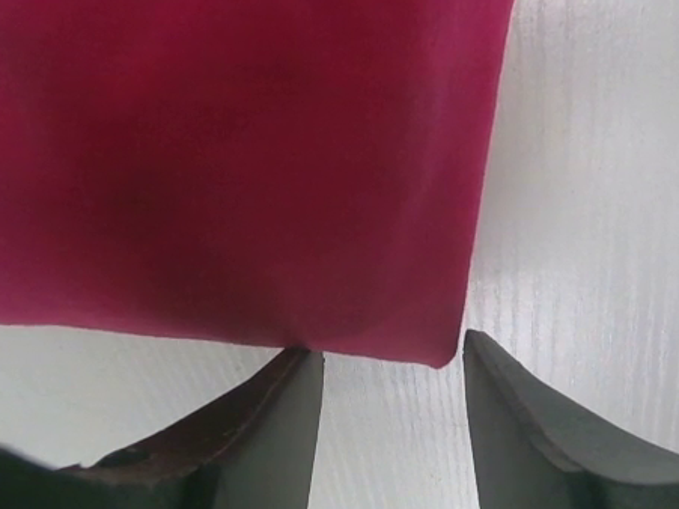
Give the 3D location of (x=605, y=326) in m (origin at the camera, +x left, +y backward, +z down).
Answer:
(-0.078, -0.165, 0.021)

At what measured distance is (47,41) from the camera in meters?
0.11

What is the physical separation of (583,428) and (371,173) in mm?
60

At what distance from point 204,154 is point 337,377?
0.09 metres

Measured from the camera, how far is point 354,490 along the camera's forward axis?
204 mm

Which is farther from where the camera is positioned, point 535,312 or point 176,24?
point 535,312

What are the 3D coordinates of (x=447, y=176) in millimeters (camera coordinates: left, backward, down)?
(-23, -122, -16)

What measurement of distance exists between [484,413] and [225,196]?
6.8 cm

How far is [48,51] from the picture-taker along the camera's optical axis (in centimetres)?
11.2

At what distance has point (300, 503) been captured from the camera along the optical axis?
115mm

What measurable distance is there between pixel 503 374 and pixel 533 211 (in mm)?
54

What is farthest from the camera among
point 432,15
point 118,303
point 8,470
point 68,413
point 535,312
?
point 68,413

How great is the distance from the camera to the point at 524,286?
159mm

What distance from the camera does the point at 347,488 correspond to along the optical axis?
0.20 m

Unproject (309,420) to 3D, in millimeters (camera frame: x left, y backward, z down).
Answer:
(6, -126, 36)

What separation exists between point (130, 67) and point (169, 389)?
4.08 inches

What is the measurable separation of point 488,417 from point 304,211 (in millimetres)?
55

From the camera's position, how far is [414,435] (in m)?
0.19

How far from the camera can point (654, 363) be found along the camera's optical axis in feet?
0.56

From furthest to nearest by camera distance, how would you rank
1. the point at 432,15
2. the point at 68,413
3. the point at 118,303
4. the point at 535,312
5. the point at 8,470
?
the point at 68,413, the point at 535,312, the point at 118,303, the point at 432,15, the point at 8,470

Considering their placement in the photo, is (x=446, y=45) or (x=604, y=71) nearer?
(x=446, y=45)

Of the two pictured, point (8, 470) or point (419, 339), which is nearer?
point (8, 470)

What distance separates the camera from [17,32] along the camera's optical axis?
11.1cm
